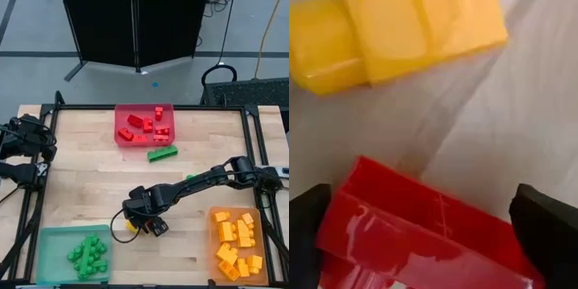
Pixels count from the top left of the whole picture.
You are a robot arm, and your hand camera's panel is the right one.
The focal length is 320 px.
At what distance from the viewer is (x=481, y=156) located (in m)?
0.115

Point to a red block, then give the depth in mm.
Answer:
(419, 245), 80 mm

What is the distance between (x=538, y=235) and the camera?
0.095 meters

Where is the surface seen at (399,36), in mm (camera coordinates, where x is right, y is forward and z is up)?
(-9, 77, 26)

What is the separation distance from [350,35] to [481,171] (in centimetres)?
6.5

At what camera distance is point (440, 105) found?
0.109 meters

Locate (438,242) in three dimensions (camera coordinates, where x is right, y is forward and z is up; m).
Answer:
(0.001, 0.081, -0.025)

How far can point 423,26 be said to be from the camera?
0.078 meters

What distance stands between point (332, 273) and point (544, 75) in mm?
94

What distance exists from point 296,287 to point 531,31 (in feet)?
0.345

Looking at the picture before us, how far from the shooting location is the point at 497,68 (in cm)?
11.1

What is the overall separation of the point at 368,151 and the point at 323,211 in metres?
0.027

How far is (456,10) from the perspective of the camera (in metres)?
0.079

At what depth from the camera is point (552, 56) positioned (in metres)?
0.114

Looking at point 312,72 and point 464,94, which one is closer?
point 312,72

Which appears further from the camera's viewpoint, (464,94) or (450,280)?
(464,94)

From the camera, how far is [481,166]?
0.379 feet

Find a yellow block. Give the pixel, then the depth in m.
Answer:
(387, 24), 0.076 m
